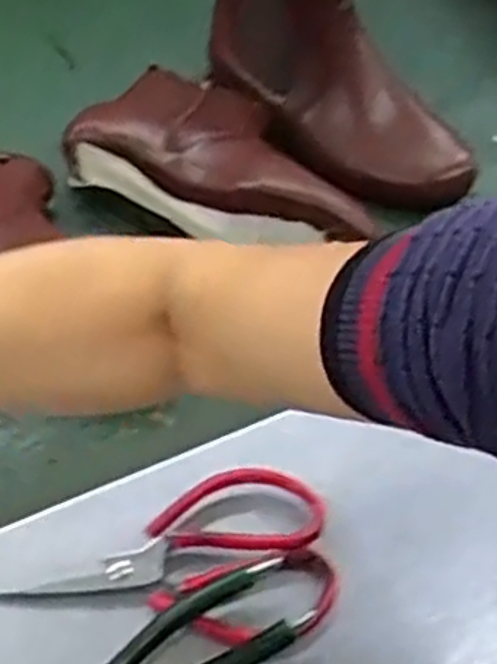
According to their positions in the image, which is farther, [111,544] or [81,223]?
[81,223]

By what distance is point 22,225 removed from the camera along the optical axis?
65.7 cm

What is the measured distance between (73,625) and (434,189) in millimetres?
444

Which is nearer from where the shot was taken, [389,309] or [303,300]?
[389,309]

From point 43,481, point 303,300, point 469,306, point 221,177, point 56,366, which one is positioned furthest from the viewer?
point 221,177

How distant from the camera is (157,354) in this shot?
15.80 inches

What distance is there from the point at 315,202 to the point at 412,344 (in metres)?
0.385

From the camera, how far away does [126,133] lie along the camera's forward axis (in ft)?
2.385

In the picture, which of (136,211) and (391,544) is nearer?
(391,544)

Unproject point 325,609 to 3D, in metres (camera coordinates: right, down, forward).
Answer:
(0.044, 0.159, 0.529)

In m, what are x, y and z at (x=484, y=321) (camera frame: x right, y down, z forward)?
(0.065, -0.003, 0.266)

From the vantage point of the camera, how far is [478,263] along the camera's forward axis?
0.897 feet

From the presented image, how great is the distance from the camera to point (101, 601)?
20.82 inches

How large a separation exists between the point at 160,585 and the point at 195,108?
37.7 cm

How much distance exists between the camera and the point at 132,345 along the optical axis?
40.0 cm

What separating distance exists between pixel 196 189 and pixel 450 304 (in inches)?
17.67

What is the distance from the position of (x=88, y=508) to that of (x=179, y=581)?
70 millimetres

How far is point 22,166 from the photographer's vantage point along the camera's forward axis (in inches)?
28.62

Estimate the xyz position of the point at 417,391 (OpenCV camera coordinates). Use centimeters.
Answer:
(5.2, 1.9, 29.4)

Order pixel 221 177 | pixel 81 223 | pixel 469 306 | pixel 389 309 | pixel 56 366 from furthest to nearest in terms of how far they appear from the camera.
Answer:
1. pixel 81 223
2. pixel 221 177
3. pixel 56 366
4. pixel 389 309
5. pixel 469 306

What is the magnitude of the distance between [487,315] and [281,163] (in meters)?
0.425

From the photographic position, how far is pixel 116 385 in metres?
0.407

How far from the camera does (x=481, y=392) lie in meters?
0.273
